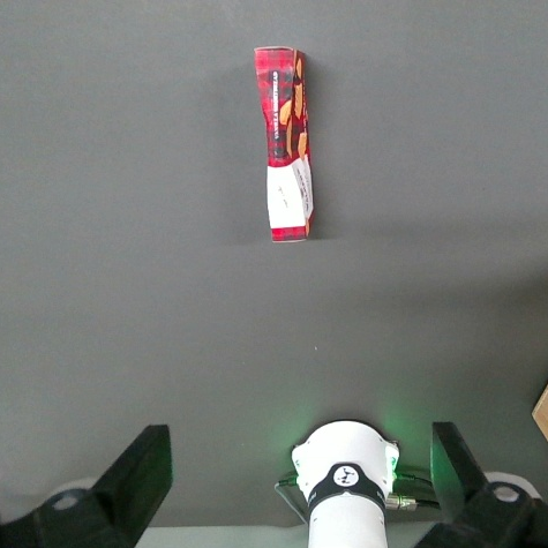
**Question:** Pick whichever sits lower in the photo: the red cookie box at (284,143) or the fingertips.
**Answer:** In the photo, the fingertips appear lower than the red cookie box at (284,143).

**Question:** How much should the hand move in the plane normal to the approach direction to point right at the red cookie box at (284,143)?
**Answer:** Shift 3.7 centimetres left and 14.8 centimetres up.

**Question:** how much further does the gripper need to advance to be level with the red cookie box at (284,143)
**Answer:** Close to 35.7 centimetres.

